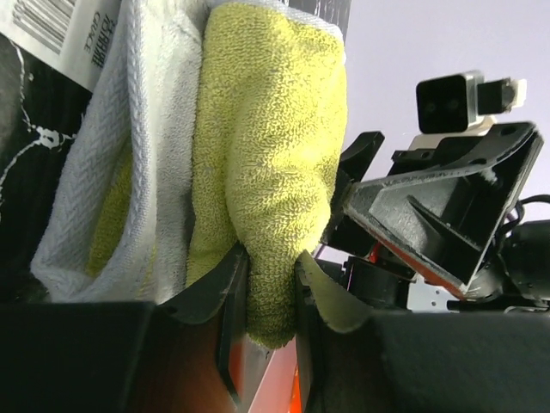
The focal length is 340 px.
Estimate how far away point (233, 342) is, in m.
0.08
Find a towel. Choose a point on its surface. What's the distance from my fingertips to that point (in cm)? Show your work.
Where the fingertips would meet: pixel (271, 253), depth ≈ 14.9 cm
Towel: pixel (271, 114), depth ≈ 12.0 cm
Ahead = object depth − fingertip depth = 12.0 − 14.9 = -2.9 cm
Right of the fingertips ≈ 0.0 cm
Down from the fingertips ≈ -5.4 cm
Total distance = √(ahead² + right² + down²) = √((-2.9)² + 0.0² + (-5.4)²) = 6.1 cm
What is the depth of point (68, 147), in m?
0.09
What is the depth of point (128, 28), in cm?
9.4
